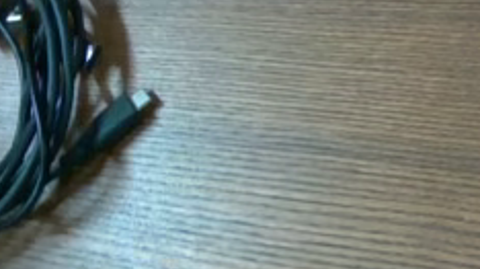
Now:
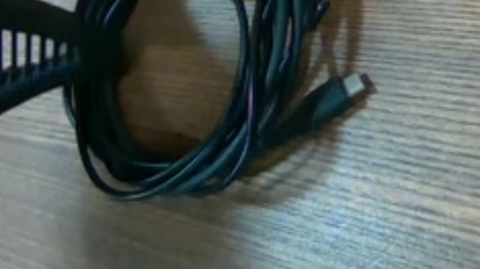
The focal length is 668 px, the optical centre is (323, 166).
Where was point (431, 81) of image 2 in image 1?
[204, 154]
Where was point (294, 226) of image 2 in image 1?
out of view
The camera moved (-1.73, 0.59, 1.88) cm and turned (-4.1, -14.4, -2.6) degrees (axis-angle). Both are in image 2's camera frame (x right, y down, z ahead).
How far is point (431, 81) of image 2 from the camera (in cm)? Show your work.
Match in image 1: (204, 154)
Lens distortion: small
Corrected for the turn = (204, 154) rotated by (4.1, 14.4, 2.6) degrees = (375, 105)
Disparity in x = 375 - 431 = -56 px
Pixels from centre = 375 - 323 = 52 px
Depth = (focal length · move right - pixels from centre · move ahead) / disparity = (668 · (-1.73) - 52 · 1.88) / (-56) = (-1155.64 - 97.76) / (-56) = -1253.4 / (-56) = 22.4 cm
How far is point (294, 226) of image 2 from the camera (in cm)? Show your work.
Match in image 1: out of view, so can't triangulate
Depth by eye ≈ 23.5 cm
